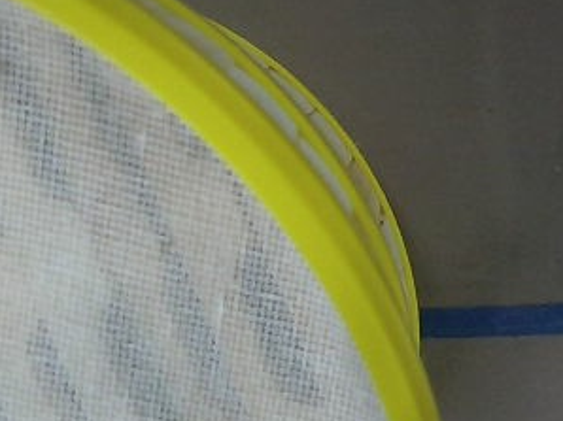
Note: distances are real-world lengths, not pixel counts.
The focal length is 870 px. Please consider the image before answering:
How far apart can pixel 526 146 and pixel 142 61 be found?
0.17 m

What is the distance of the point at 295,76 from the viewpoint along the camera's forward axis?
266 mm

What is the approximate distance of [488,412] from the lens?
0.907 feet

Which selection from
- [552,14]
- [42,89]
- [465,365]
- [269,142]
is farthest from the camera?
[465,365]

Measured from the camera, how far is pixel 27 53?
0.490 ft

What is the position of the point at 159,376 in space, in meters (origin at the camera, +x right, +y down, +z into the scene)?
(-0.022, 0.030, 0.164)

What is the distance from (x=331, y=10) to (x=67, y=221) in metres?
0.13

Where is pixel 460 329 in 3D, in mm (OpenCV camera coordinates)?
(56, 38, 273)

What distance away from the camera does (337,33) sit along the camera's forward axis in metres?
0.26

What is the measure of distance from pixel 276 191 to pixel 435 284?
157 mm

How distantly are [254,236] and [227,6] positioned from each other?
5.09 inches

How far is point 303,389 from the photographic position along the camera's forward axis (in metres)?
0.16

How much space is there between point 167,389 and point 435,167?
0.13 metres

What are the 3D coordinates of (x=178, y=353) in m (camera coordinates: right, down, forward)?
(-0.019, 0.026, 0.162)

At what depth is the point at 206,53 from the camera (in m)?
0.13

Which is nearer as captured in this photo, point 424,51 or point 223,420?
point 223,420

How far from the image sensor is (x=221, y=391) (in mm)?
163

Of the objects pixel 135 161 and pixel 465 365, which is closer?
pixel 135 161

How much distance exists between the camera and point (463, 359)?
27.4cm

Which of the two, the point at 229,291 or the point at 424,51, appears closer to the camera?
the point at 229,291

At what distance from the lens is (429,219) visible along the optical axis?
268 mm

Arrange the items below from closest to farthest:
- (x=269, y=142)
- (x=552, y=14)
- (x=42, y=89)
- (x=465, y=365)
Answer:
(x=269, y=142) → (x=42, y=89) → (x=552, y=14) → (x=465, y=365)

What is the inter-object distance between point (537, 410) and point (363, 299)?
0.17m
